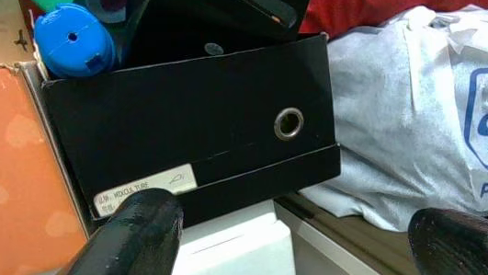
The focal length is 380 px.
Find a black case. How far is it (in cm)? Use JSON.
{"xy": [125, 125], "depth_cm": 24.4}
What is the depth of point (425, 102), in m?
0.34
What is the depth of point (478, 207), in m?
0.36
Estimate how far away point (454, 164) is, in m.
0.34
